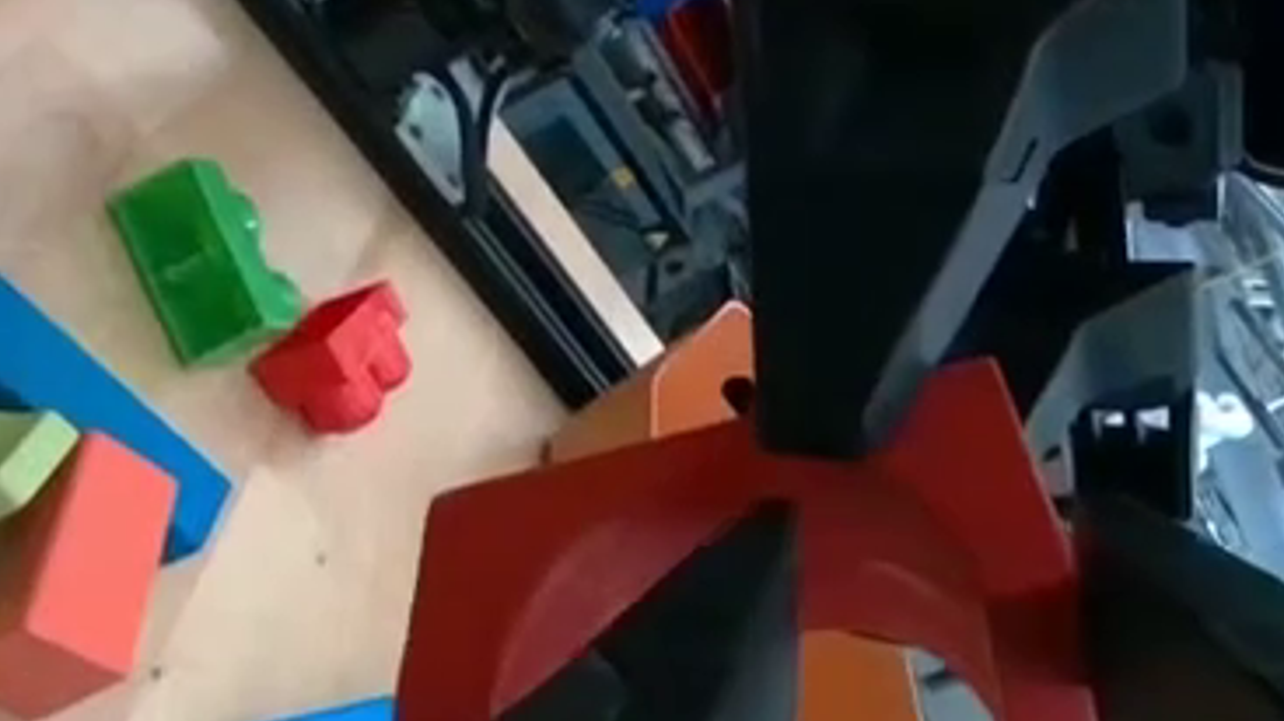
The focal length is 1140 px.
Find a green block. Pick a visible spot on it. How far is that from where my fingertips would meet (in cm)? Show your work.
Where the fingertips would meet: pixel (924, 533), depth ≈ 10.9 cm
Green block: pixel (187, 218), depth ≈ 37.2 cm
Ahead = object depth − fingertip depth = 37.2 − 10.9 = 26.3 cm
Right of the fingertips ≈ -21.8 cm
Down from the fingertips ≈ -5.8 cm
Distance = √(ahead² + right² + down²) = √(26.3² + (-21.8)² + (-5.8)²) = 34.6 cm
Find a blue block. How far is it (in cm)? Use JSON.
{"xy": [1, 355], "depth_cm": 29.3}
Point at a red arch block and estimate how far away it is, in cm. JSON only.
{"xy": [932, 544], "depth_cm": 11.2}
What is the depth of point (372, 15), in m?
0.513
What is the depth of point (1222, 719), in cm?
7.4
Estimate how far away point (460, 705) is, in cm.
10.5
